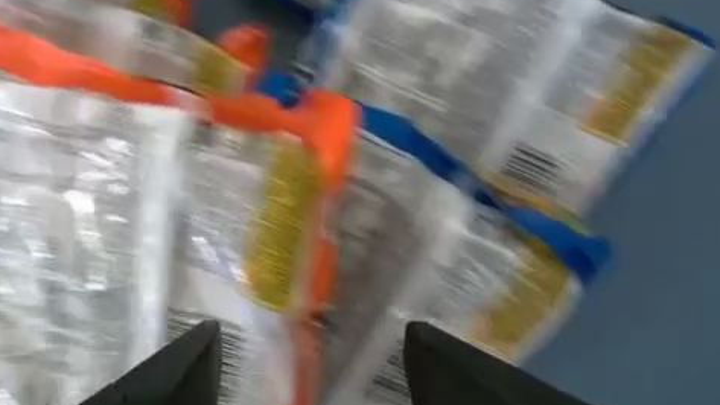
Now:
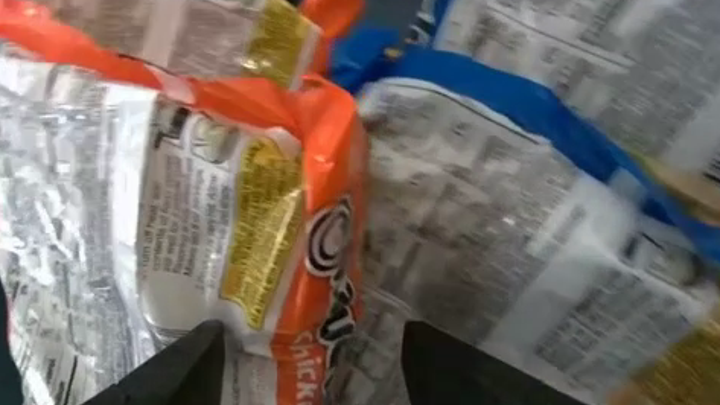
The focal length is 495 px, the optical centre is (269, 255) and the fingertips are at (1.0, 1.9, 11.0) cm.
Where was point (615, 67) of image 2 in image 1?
[438, 107]
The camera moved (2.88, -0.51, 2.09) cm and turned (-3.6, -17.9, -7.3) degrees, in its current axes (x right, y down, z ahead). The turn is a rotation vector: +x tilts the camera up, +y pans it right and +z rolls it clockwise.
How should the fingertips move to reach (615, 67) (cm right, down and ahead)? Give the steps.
Match in image 1: (438, 107)
Lens distortion: small
Corrected for the turn = (438, 107) rotated by (3.6, 17.9, 7.3) degrees = (671, 79)
Shift in x = 671 - 615 = 56 px
Pixels from centre = 671 - 269 = 402 px
Depth = (focal length × move right - pixels from centre × move ahead) / shift = (495 × 2.88 - 402 × 2.09) / 56 = (1425.6 - 840.18) / 56 = 585.42 / 56 = 10.5 cm
Right of the camera ≈ 7.5 cm
Down from the camera ≈ -4.1 cm
From the fingertips = (right, down, depth) - fingertips = (7.5, -4.1, 10.5) - (1.0, 1.9, 11.0) = (6.5, -6.0, -0.5) cm
Between the fingers? no
